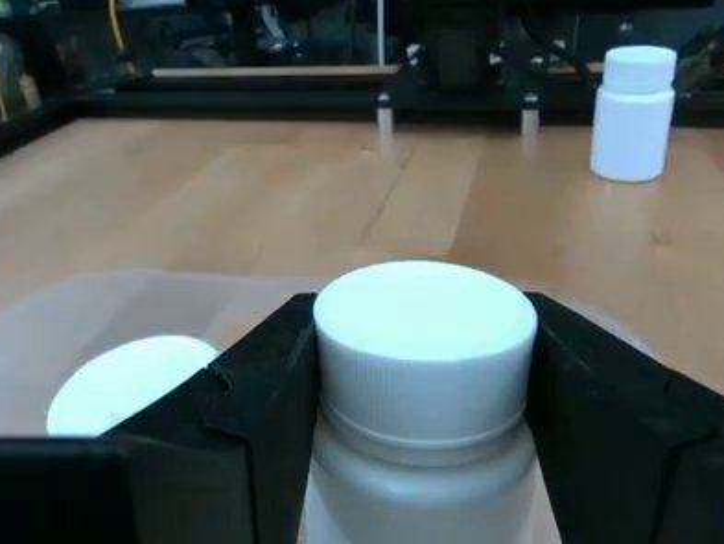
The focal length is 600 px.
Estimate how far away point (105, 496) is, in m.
0.037
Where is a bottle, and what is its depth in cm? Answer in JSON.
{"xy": [422, 461], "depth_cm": 8.7}
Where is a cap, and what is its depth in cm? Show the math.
Location: (426, 323)
Edges: (319, 355), (529, 355)
Apparent size = 529 - 319 = 210 px
Real size ≈ 3.1 cm
Depth = focal length × real size / apparent size = 600 × 3.1 / 210 = 8.9 cm
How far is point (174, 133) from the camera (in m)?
0.505
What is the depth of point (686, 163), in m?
0.364
